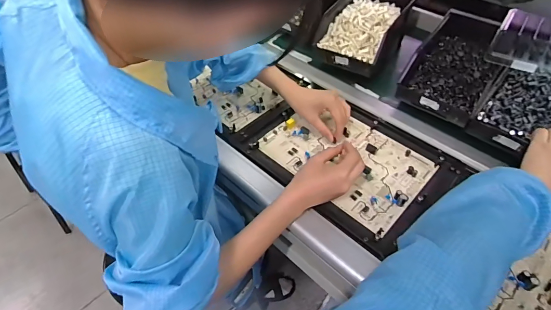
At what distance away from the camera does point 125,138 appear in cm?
29.4

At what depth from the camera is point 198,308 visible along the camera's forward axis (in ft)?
1.300

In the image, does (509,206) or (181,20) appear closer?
(181,20)

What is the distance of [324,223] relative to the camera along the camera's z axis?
51.1 cm

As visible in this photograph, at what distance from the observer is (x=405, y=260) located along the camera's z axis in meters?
0.314

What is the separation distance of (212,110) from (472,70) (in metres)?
0.548

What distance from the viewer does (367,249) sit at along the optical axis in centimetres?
48.4

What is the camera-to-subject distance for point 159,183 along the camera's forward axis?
316mm

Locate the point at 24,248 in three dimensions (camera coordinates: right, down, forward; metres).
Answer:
(-0.965, 0.361, 1.237)

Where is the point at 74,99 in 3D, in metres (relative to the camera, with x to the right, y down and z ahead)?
(-0.184, -0.051, 0.294)

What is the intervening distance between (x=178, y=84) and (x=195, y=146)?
139 millimetres

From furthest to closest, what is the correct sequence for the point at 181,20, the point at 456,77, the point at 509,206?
the point at 456,77 → the point at 509,206 → the point at 181,20

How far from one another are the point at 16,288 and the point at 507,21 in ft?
5.432

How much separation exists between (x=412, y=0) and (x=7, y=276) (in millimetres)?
1590

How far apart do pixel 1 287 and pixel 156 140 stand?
131.6cm

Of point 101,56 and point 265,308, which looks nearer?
point 101,56

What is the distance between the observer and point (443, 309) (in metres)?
0.272

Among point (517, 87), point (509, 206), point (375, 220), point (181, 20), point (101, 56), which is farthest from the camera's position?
point (517, 87)

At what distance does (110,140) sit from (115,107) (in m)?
0.030

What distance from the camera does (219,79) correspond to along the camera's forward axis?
709 mm

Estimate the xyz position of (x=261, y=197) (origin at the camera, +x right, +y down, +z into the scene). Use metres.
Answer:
(-0.023, 0.071, 0.540)

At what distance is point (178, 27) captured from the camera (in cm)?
34.5
